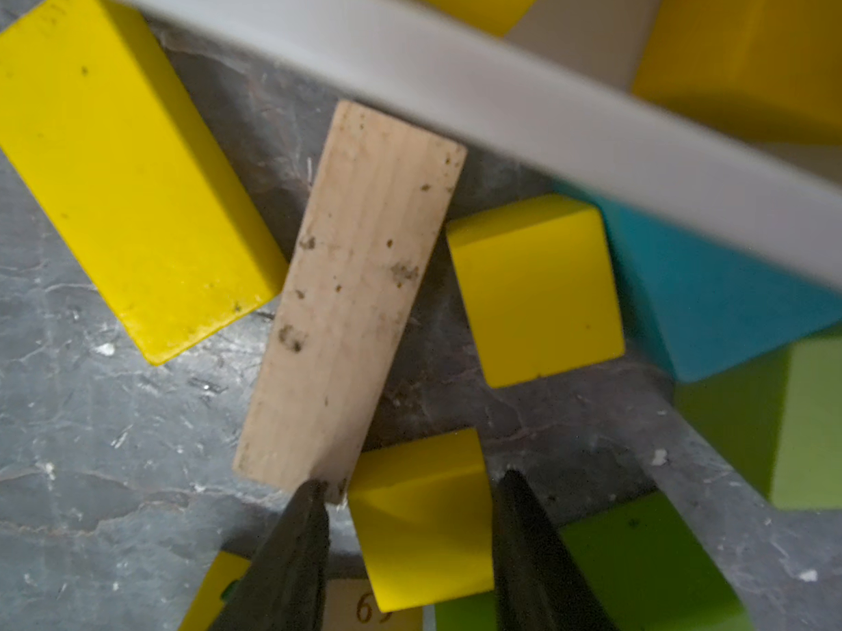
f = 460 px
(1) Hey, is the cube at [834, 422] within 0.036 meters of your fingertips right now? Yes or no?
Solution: no
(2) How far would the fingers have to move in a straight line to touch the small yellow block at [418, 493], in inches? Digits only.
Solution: 0.2
